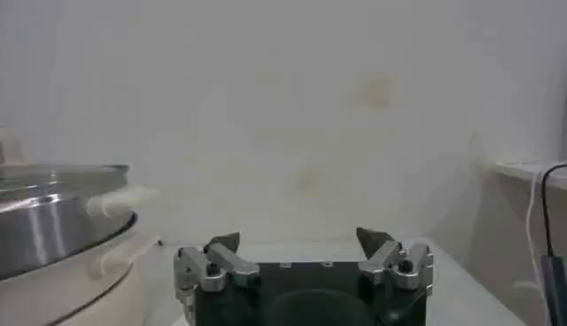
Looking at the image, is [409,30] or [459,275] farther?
[409,30]

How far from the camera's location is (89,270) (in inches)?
11.28

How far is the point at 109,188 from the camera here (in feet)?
1.034

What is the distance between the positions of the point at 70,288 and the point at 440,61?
713mm

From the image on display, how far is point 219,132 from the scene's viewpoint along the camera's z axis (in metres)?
0.650

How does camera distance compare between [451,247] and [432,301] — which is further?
[451,247]

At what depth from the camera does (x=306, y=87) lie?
62.4 cm

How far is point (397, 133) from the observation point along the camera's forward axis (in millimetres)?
632

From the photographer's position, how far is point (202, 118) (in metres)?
0.647

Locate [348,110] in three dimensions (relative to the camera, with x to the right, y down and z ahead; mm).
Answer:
(137, -123, 628)

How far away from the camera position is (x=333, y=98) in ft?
2.051

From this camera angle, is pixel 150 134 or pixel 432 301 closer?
pixel 432 301

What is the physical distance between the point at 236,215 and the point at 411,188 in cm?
40.6

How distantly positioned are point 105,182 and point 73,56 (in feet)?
1.662

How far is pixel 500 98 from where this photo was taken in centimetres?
61.2

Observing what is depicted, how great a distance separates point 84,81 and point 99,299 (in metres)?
0.550

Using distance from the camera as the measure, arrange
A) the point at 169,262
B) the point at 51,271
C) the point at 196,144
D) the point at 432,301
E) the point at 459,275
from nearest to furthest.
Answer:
the point at 51,271 < the point at 432,301 < the point at 459,275 < the point at 169,262 < the point at 196,144

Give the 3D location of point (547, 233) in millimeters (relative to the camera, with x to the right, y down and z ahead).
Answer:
(442, 112, 483)

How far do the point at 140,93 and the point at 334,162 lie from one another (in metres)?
0.463

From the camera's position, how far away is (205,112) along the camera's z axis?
645 millimetres

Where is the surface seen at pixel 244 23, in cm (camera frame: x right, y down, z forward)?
(-8.8, -30.3, 60.6)

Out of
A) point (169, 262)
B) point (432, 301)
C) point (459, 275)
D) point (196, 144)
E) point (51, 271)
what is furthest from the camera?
point (196, 144)

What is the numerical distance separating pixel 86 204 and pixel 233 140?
0.387 metres
